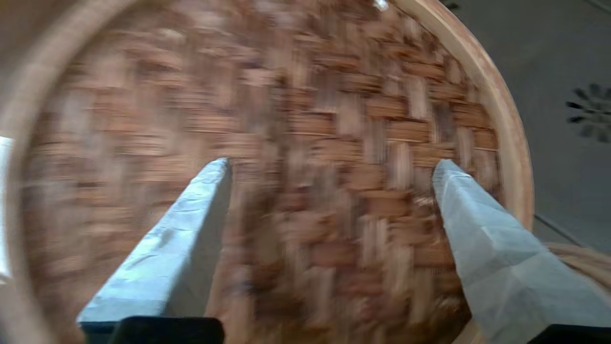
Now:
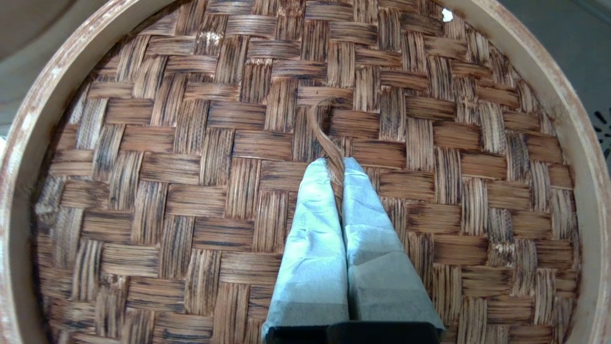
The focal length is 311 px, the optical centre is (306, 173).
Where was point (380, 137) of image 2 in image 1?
[313, 109]
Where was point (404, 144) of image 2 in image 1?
[334, 114]
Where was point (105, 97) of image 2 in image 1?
[78, 92]
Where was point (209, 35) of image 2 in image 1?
[166, 32]
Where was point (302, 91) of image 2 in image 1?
[246, 76]
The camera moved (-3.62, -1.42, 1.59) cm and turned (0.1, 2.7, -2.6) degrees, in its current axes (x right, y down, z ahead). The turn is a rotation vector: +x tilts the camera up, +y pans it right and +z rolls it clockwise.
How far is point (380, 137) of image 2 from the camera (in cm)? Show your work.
In image 1: (313, 109)
Lens distortion: small
Without the rotation = (313, 109) rotated by (-0.1, -2.7, 2.6) degrees = (301, 110)
Parallax in x = 301 − 380 = -79 px
Pixels from centre = 301 − 306 = -5 px
Depth = (focal length × move right − pixels from centre × move ahead) / parallax = (311 × (-3.62) − (-5) × 1.59) / (-79) = (-1125.82 − (-7.95)) / (-79) = -1117.87 / (-79) = 14.2 cm
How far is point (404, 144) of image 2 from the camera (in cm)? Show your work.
In image 1: (334, 114)
Lens distortion: small
Without the rotation = (334, 114) rotated by (-0.1, -2.7, 2.6) degrees = (322, 116)
Parallax in x = 322 − 404 = -82 px
Pixels from centre = 322 − 306 = 16 px
Depth = (focal length × move right − pixels from centre × move ahead) / parallax = (311 × (-3.62) − 16 × 1.59) / (-82) = (-1125.82 − 25.44) / (-82) = -1151.26 / (-82) = 14.0 cm
